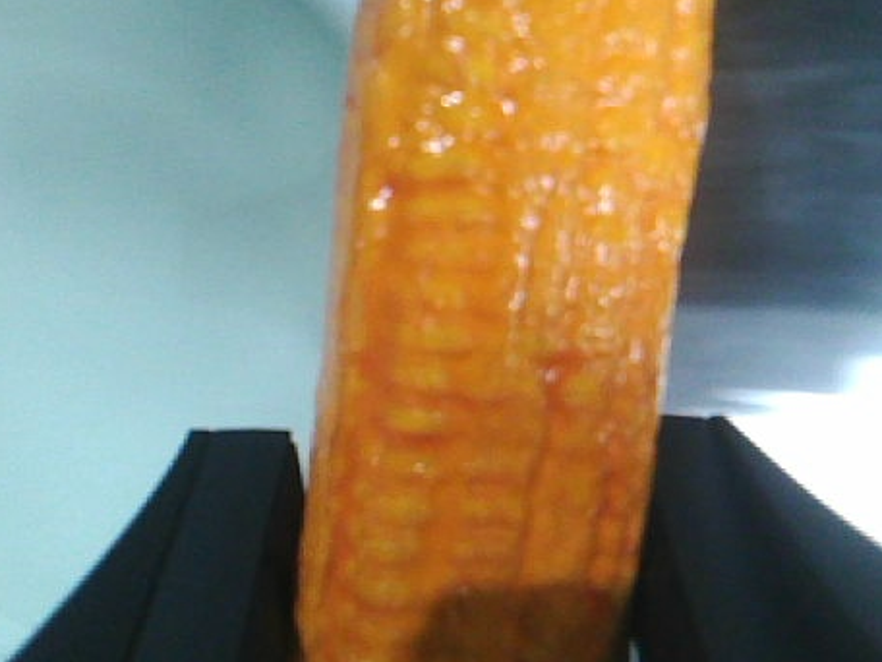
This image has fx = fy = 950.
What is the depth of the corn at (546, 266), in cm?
8.9
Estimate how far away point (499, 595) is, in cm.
8.6
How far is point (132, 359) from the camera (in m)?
0.212
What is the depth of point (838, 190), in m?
0.153
